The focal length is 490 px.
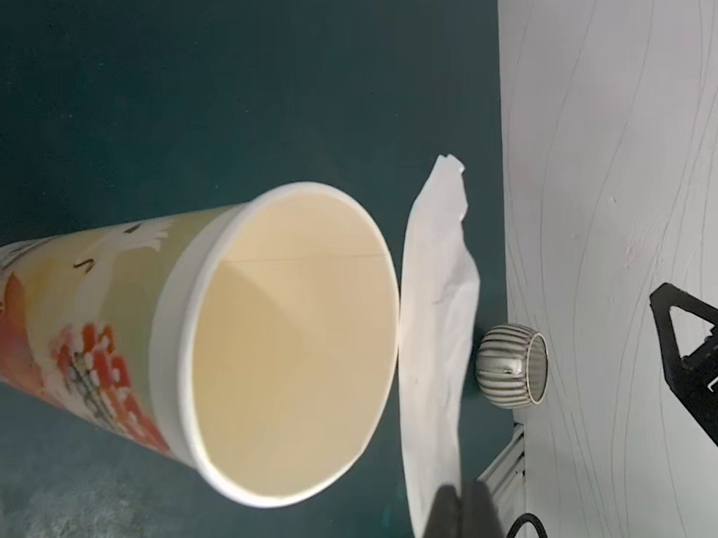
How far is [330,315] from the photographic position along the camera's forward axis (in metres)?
0.168

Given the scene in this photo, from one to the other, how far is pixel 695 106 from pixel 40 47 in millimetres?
677

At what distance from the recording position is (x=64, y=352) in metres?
0.161

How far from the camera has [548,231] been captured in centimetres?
69.5

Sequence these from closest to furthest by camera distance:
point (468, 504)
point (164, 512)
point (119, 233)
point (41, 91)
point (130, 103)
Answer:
point (468, 504)
point (119, 233)
point (41, 91)
point (130, 103)
point (164, 512)

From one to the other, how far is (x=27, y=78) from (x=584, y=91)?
25.24 inches

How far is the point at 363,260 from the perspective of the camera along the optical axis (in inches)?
6.28

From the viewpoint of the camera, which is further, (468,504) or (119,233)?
(119,233)

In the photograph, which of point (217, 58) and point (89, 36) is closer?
point (89, 36)

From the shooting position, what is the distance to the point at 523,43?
70.0 centimetres

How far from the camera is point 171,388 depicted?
121 mm

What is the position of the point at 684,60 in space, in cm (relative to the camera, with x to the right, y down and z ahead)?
(43.8, -26.4, 57.4)

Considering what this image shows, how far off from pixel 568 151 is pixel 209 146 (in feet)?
1.764

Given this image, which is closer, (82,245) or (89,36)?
(82,245)

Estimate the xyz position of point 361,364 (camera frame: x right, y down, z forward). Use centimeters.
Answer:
(0.3, 2.9, 16.3)

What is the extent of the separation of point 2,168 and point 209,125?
105 mm

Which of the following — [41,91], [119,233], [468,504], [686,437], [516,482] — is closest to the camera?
[468,504]

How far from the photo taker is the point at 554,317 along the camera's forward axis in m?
0.698

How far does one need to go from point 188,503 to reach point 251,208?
0.247 metres

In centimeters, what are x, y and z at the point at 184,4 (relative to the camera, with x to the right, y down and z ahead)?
(-9.7, -14.5, 30.4)

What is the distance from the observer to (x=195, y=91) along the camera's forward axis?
312 mm

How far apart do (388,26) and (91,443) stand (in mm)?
382

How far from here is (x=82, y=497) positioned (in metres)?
0.275
